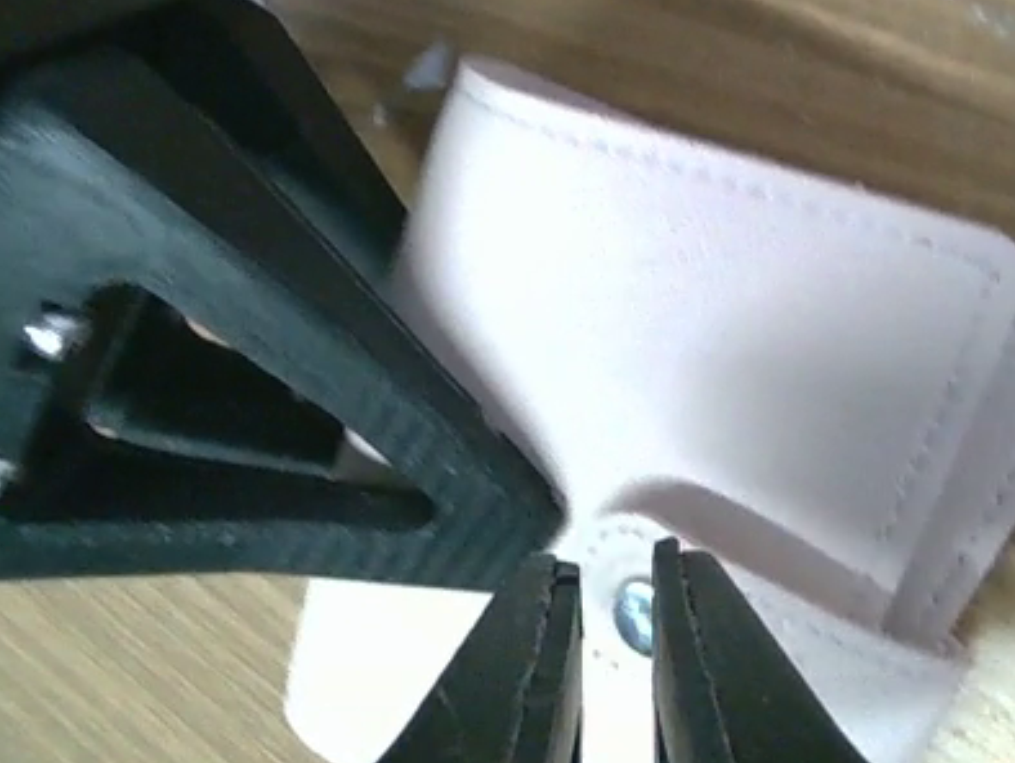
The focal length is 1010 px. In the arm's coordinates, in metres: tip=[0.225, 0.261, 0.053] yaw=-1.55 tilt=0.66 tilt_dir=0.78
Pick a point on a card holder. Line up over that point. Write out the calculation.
Card holder: at (753, 359)
Spot straight below the gripper: (721, 540)
Gap right in the image ≈ 0.004 m
Gap up in the image ≈ 0.022 m
Image right, in the arm's axes = (cos(yaw), sin(yaw)) = (cos(-1.55), sin(-1.55)) = (0.021, -1.000)
Image up, in the arm's axes = (-sin(yaw), cos(yaw)) = (1.000, 0.021)
Move = gap right × image right + gap up × image up = 0.004 × (0.021, -1.000) + 0.022 × (1.000, 0.021) = (0.022, -0.004) m
New position = tip + move = (0.225, 0.261) + (0.022, -0.004) = (0.247, 0.257) m
Length of the move = √(0.022² + (-0.004)²) = 0.022 m
Lined up to begin with (within 0.02 m)? 0.022 ≥ 0.02, so no
